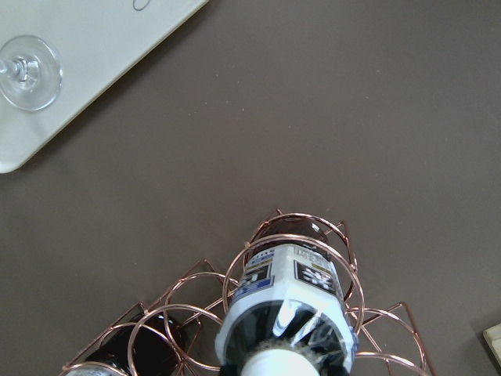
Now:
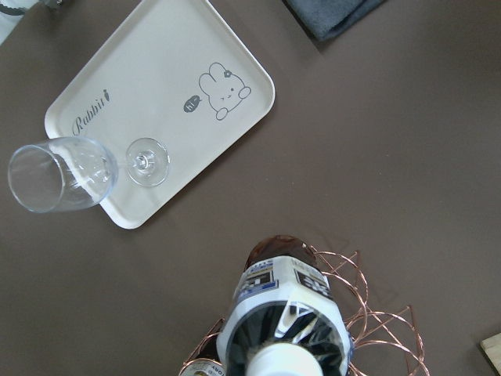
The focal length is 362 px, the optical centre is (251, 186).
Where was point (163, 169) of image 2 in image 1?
[52, 84]
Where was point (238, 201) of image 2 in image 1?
[163, 135]
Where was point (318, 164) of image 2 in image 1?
[281, 81]
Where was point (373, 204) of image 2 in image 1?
[353, 142]
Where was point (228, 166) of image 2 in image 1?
[149, 82]
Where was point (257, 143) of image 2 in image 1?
[194, 48]
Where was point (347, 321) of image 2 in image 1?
hidden
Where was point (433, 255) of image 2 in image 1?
[430, 214]
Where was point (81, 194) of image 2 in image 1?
out of view
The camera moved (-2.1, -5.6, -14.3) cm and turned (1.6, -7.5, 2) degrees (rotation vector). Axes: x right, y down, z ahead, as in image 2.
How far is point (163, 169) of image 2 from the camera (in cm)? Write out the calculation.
In image 1: (52, 84)
Lens distortion: small
Corrected for the turn = (52, 84) rotated by (-1.6, 7.5, -2) degrees = (108, 106)
Disparity in y = 106 - 169 = -63 px
Pixels from centre = 106 - 186 = -80 px
Depth = (focal length * move down - pixels from centre * move ahead) / disparity = (362 * (-5.6) - (-80) * (-14.3)) / (-63) = (-2027.2 - 1144) / (-63) = -3171.2 / (-63) = 50.3 cm
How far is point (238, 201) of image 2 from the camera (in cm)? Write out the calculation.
In image 1: (163, 135)
Lens distortion: small
Corrected for the turn = (163, 135) rotated by (-1.6, 7.5, -2) degrees = (211, 149)
Disparity in y = 149 - 201 = -52 px
Pixels from centre = 149 - 186 = -37 px
Depth = (focal length * move down - pixels from centre * move ahead) / disparity = (362 * (-5.6) - (-37) * (-14.3)) / (-52) = (-2027.2 - 529.1) / (-52) = -2556.3 / (-52) = 49.2 cm
